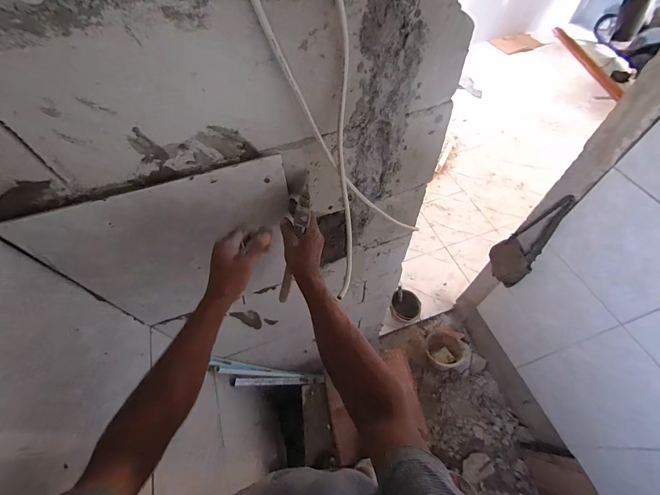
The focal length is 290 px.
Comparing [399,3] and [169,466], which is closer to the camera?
[399,3]

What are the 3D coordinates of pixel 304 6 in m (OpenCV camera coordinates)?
(-0.028, -0.270, 0.329)

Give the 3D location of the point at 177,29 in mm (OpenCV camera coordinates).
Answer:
(-161, -230, 311)

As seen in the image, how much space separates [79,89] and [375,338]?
159.9 centimetres

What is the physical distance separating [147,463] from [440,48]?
66.8cm

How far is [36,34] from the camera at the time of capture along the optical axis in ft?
0.918

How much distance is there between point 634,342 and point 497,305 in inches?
26.94

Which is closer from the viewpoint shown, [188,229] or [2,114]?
[2,114]

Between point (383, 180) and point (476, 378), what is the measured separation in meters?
2.014

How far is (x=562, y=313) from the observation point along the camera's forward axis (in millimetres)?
1315

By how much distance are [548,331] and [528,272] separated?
308 millimetres

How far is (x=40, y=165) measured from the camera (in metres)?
0.370

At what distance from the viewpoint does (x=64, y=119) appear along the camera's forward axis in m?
0.336

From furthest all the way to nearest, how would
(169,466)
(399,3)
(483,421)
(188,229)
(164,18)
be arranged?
(483,421) > (169,466) > (188,229) > (399,3) > (164,18)

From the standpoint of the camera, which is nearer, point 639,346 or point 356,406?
point 356,406

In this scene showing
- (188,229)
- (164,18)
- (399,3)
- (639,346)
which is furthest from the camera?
(639,346)

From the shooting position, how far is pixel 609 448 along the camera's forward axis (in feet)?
4.414

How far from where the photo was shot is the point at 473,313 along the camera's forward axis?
2.049 m

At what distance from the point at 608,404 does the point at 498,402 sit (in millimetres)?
831

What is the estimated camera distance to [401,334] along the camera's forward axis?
87.64 inches

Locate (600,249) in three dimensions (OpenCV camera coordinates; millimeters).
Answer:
(990, 7, 1076)

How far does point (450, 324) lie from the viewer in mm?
2235

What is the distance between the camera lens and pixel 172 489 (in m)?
0.582
